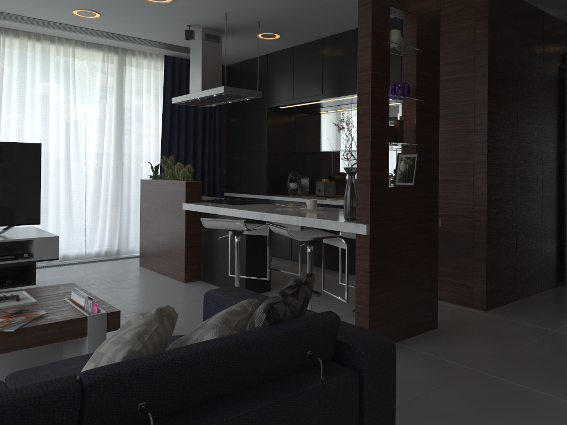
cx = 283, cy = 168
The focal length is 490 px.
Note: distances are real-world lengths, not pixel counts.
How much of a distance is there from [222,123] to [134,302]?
11.3 feet

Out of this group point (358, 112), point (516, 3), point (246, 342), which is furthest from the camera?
point (516, 3)

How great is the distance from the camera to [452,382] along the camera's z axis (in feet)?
8.21

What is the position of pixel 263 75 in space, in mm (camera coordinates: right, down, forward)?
(-250, -1188, 6223)

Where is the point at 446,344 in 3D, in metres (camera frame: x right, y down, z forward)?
(1.01, 1.10, 3.05)

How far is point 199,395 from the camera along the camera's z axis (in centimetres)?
129

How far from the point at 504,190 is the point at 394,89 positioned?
1544 millimetres

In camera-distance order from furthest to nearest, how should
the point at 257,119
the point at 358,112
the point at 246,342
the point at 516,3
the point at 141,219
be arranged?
1. the point at 257,119
2. the point at 141,219
3. the point at 516,3
4. the point at 358,112
5. the point at 246,342

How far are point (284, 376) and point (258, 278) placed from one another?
8.30ft

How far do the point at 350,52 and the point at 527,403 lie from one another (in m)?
3.65

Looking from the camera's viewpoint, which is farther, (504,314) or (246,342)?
(504,314)

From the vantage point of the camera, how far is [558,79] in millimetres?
4656

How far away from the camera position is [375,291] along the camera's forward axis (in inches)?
116

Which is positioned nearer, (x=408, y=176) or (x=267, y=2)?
(x=408, y=176)

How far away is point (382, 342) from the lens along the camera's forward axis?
1.65 metres

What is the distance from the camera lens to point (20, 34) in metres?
5.32

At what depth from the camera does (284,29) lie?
5.09 meters

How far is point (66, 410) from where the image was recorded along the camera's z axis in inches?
41.7

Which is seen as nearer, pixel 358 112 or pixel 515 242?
pixel 358 112

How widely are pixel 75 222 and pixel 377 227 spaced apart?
13.4ft

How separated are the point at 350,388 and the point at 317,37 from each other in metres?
4.42

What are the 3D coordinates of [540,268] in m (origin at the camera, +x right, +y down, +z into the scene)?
(2.31, 0.89, 4.41)

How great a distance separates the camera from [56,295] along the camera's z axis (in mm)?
2822
